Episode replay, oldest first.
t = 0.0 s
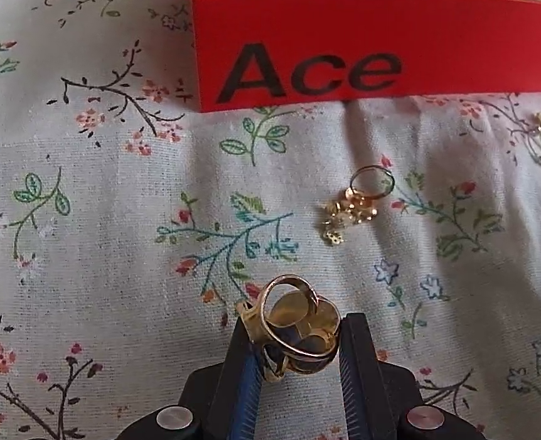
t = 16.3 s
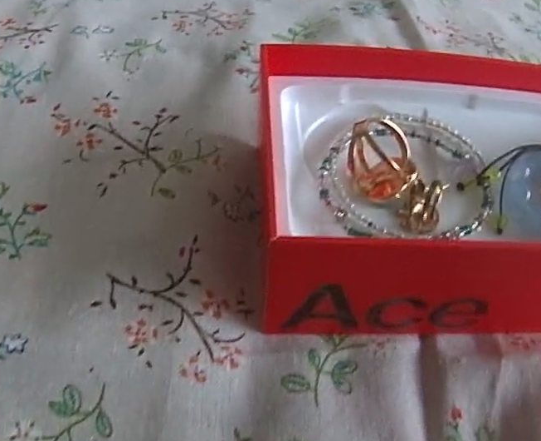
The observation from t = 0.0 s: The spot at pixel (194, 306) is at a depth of 13.9 centimeters.
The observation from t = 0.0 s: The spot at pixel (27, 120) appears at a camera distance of 16.0 centimeters.
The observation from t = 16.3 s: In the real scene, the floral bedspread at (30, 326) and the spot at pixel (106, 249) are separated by 4.2 centimeters, point to point.
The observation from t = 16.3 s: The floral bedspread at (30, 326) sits 19.9 centimeters from the camera.
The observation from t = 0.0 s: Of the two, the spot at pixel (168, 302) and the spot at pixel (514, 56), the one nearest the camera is the spot at pixel (168, 302).
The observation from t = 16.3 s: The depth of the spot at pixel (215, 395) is 19.6 centimeters.
